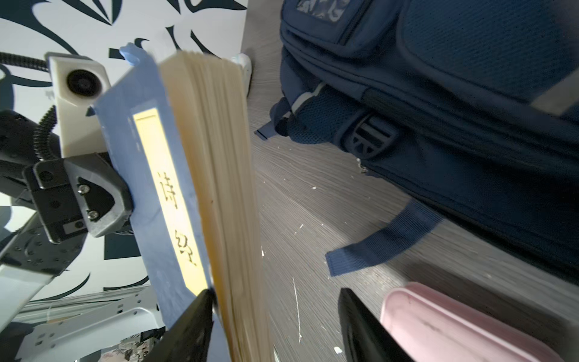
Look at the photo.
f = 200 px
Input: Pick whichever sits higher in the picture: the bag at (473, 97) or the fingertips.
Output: The bag at (473, 97)
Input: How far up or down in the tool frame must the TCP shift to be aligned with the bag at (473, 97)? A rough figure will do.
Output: Up: 8 centimeters
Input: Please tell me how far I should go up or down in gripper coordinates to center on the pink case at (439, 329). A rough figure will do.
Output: Down: 5 centimeters
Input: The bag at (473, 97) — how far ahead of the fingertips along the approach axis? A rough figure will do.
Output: 4 centimeters
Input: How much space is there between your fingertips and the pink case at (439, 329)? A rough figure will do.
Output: 12 centimeters
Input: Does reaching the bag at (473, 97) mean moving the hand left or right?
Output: Right
